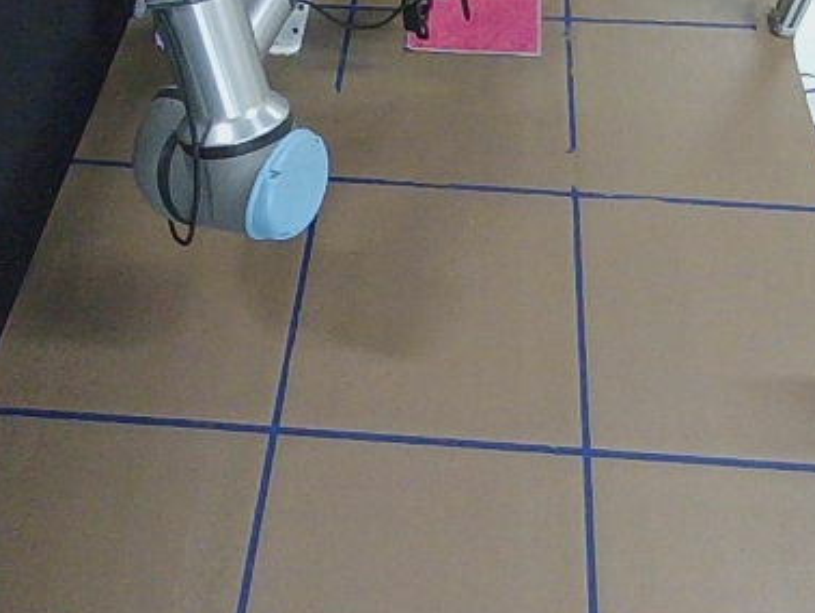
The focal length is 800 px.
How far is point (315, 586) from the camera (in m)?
0.92
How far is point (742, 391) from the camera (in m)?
1.05
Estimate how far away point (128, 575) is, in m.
0.92
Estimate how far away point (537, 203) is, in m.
1.23
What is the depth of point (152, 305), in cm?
112.3
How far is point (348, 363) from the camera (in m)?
1.07
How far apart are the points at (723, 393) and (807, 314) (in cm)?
18.3
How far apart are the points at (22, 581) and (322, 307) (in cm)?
47.8
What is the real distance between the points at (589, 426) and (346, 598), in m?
0.36
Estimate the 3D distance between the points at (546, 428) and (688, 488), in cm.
18.5
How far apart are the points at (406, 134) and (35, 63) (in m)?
0.63
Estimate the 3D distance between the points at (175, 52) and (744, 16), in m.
1.12
